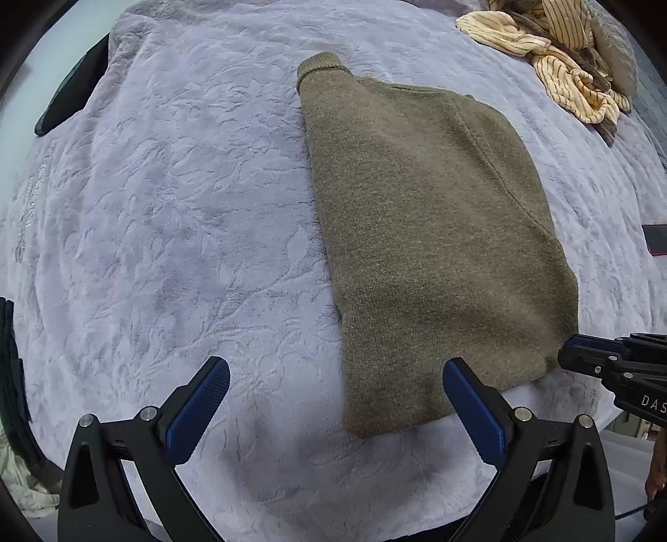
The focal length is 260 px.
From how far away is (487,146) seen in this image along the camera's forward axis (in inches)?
6.56

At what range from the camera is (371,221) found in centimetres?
15.5

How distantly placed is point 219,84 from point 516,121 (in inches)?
13.88

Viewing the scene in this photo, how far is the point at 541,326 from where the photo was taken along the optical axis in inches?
5.90

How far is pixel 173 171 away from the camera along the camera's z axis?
7.07 inches

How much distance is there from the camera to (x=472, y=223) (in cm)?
15.6

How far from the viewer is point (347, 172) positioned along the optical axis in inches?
6.34

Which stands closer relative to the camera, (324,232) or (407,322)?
(407,322)

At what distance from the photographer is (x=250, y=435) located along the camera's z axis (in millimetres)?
149

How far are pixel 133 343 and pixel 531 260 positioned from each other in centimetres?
32.1

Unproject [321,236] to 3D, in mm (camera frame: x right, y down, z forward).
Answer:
(-9, -33, 175)

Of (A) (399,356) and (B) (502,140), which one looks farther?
(B) (502,140)

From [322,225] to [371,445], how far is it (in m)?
0.157

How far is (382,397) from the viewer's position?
143 mm

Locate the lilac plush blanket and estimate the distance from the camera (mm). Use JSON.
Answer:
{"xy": [188, 208], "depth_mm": 174}

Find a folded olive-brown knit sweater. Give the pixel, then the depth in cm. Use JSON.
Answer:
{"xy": [428, 233], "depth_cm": 15.2}

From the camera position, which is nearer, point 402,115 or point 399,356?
point 399,356

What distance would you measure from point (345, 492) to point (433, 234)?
0.189 meters

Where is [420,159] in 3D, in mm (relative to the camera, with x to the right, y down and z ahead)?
(61, -89, 160)

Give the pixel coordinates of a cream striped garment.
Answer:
(554, 54)
